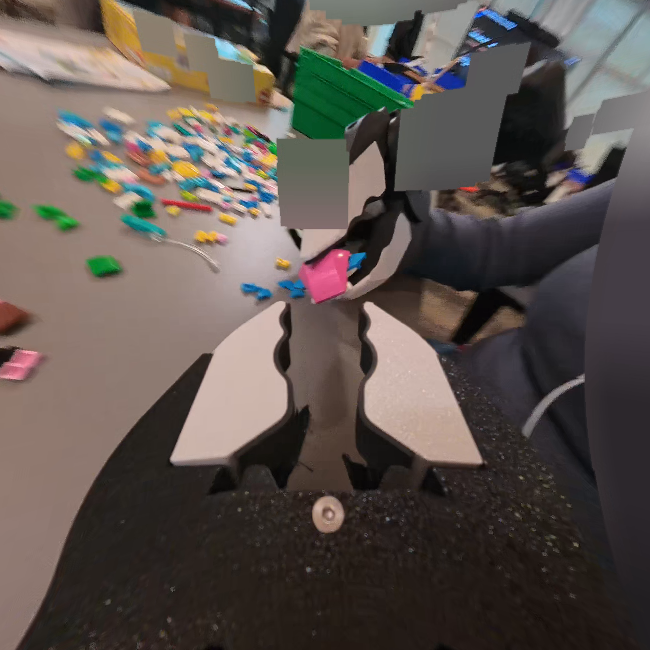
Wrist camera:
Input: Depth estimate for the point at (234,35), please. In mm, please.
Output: That's 2458 mm.
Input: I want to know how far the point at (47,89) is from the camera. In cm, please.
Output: Maybe 33.9 cm.
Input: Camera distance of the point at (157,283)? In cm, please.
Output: Around 21.2 cm.
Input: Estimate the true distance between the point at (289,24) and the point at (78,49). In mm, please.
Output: That's roughly 1890 mm.
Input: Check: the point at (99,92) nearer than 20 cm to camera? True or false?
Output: False.
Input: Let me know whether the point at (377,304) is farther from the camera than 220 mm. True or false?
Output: True.
